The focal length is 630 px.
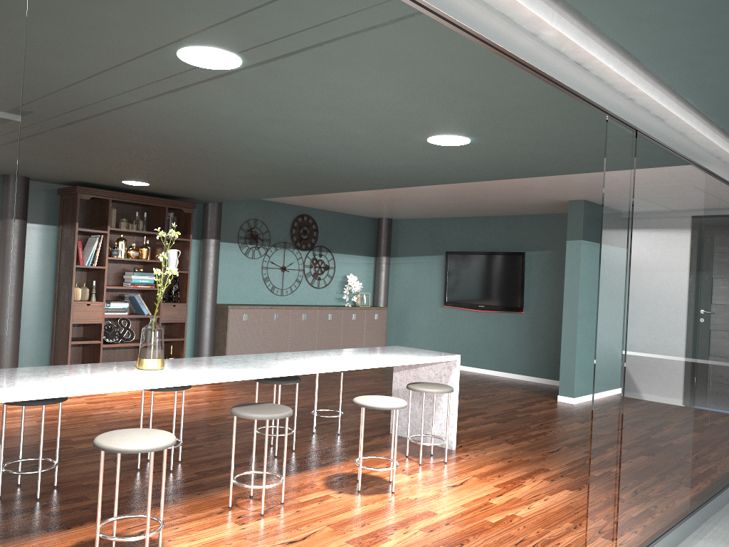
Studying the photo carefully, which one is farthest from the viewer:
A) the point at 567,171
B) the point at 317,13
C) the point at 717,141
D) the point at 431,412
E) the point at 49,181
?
the point at 49,181

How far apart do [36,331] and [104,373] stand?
404cm

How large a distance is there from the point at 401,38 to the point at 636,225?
4.11ft

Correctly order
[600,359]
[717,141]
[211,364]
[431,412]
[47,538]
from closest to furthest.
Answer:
[600,359] < [47,538] < [717,141] < [211,364] < [431,412]

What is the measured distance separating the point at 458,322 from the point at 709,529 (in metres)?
5.93

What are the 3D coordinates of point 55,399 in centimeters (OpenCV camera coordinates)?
(-159, 65, 326)

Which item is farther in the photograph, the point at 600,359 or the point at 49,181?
the point at 49,181

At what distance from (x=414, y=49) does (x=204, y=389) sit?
5032mm

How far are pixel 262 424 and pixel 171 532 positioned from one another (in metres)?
2.22

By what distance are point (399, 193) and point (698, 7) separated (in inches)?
213

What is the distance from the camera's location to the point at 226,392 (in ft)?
21.1

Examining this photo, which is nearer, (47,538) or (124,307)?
(47,538)

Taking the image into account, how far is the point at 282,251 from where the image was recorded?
8.76 m

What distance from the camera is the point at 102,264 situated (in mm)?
6462

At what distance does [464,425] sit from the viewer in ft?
18.0

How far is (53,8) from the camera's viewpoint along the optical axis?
2056mm

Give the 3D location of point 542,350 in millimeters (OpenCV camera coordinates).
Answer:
(2339, 1013, 8281)

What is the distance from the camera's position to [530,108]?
2887mm

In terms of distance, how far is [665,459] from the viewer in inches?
117

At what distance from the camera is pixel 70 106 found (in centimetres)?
331

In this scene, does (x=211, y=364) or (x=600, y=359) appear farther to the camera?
(x=211, y=364)

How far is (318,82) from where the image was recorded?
8.76 ft

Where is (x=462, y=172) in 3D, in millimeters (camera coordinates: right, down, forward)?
(714, -734, 4602)
